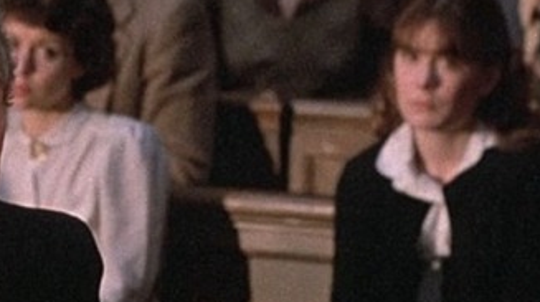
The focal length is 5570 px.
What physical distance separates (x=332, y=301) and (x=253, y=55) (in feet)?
10.0

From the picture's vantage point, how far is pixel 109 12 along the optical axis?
10556 mm

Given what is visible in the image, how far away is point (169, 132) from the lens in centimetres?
1174

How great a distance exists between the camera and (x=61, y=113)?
34.9ft

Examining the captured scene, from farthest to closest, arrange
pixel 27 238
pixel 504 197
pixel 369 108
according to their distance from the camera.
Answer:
pixel 369 108 → pixel 504 197 → pixel 27 238

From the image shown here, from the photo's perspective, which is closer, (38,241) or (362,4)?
(38,241)

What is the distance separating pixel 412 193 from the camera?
10.2 meters

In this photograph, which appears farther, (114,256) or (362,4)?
(362,4)

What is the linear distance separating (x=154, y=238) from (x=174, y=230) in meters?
0.53

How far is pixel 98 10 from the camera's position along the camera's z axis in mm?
10462

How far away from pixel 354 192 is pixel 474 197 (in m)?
0.31

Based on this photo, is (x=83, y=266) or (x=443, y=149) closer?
(x=83, y=266)

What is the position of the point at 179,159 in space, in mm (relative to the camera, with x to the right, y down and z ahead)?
(-189, 17, 11627)

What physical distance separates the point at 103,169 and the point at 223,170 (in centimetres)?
198

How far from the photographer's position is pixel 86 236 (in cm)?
675

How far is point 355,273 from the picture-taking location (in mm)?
10056

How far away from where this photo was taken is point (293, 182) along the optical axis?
12.4m

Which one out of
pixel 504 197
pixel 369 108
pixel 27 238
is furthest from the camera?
pixel 369 108

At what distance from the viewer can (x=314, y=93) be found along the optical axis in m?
13.1

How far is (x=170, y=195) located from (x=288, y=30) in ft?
6.96

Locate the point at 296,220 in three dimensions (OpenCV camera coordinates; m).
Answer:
(0.05, 0.14, 10.85)

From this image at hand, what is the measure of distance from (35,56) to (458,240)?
954 mm

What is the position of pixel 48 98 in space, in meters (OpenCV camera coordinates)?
(-0.42, -0.10, 10.57)
